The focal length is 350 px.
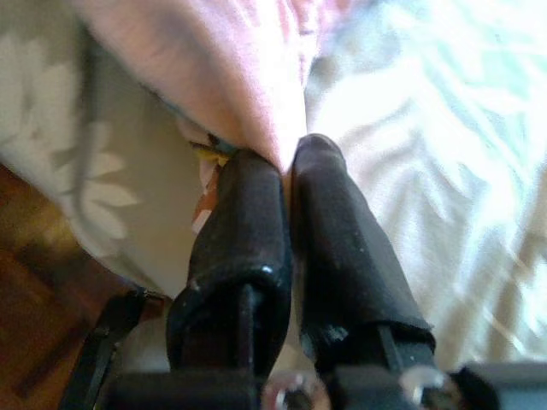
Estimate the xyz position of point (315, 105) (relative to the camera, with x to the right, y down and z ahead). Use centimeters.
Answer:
(1.6, -3.3, 11.5)

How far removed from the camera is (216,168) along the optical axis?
89 millimetres

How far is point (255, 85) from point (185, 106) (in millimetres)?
30

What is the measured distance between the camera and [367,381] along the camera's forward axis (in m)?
0.058

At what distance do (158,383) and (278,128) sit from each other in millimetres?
52

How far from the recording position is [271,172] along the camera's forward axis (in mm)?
70

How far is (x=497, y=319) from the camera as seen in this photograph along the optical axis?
0.137 m

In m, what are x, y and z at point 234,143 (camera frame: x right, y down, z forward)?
(-0.008, -0.014, 0.080)

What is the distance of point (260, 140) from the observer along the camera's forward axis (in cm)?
7.3

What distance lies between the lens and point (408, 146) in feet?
0.425

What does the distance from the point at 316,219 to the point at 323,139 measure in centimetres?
2.9

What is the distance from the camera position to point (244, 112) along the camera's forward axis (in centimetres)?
7.3

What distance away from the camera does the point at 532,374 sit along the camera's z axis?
5.6 centimetres

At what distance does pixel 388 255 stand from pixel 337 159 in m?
0.024

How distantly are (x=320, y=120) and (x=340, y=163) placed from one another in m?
0.045

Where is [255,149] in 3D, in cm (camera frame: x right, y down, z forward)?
(-0.3, -1.2, 7.4)

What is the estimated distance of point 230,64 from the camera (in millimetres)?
70
